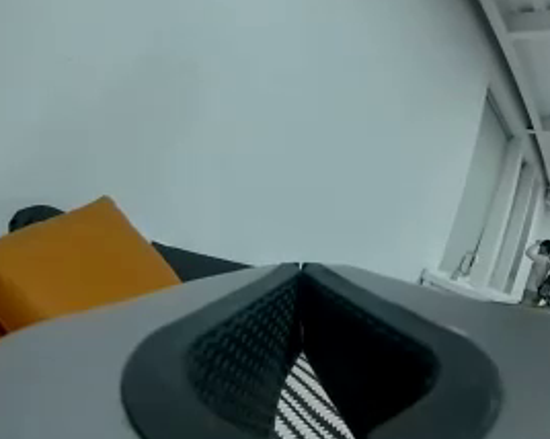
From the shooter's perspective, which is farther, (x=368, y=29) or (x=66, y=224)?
(x=368, y=29)

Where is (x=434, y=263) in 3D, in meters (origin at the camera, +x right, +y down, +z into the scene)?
(1.075, 0.350, 2.050)

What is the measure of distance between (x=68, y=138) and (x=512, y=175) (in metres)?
4.075

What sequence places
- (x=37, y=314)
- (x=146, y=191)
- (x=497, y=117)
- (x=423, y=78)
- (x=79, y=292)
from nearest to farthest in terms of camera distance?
(x=37, y=314), (x=79, y=292), (x=146, y=191), (x=423, y=78), (x=497, y=117)

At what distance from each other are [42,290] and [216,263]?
593 millimetres

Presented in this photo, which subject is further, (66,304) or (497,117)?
(497,117)

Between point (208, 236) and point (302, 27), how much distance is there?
0.814m

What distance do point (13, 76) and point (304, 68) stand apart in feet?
3.005

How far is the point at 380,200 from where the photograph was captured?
1.497 m

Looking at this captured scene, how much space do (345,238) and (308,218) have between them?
0.872 ft

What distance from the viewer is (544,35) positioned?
1.497 meters

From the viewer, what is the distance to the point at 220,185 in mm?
995

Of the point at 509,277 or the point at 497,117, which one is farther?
the point at 509,277

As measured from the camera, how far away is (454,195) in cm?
200.3

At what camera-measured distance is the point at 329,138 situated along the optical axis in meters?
1.194

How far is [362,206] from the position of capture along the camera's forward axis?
1.431 metres

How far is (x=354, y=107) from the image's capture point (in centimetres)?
122.4

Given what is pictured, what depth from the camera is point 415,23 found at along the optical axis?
1320 mm

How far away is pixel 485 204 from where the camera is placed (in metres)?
3.042

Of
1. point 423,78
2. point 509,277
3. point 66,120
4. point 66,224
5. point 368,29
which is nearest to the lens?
point 66,224

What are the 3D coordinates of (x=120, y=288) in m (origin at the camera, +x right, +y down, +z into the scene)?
(-0.285, 0.139, 0.575)

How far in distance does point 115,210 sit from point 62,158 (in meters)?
0.210

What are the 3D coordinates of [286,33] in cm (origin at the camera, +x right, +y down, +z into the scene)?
(3.3, -64.2, 94.2)
